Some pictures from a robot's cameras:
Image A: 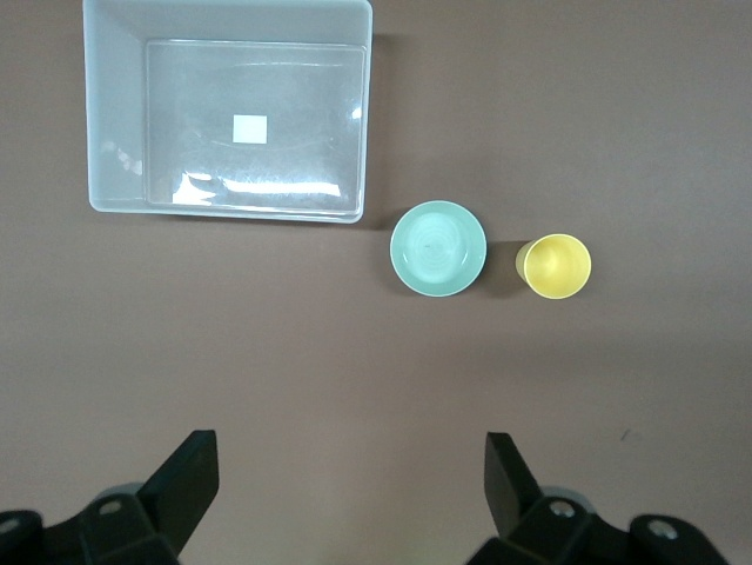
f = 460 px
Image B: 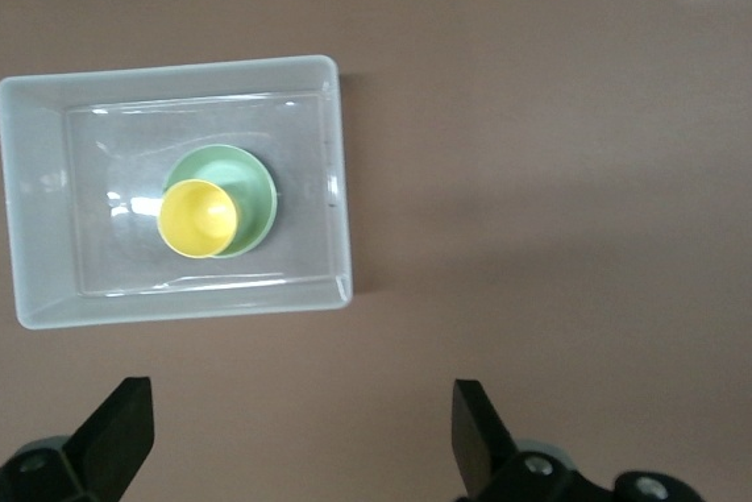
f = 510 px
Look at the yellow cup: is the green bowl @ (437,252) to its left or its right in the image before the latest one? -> left
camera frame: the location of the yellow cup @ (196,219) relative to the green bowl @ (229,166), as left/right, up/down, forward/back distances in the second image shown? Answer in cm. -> left 2.1 centimetres, then down 5.9 centimetres, then back 6.2 centimetres
